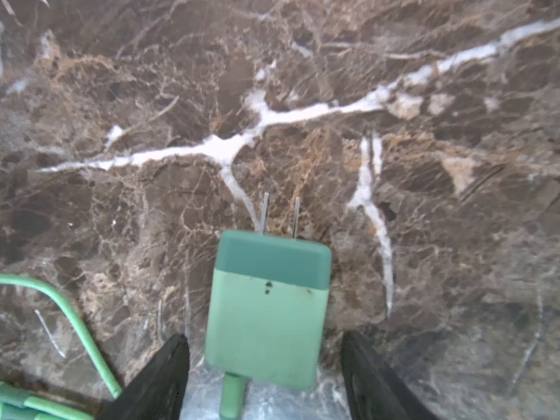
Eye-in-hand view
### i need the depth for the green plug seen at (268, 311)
8.1 centimetres

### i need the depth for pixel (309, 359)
8.1 centimetres

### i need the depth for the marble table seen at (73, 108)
11.9 centimetres

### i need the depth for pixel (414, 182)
10.6 centimetres

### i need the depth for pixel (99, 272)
11.3 centimetres

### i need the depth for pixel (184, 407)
10.7 centimetres

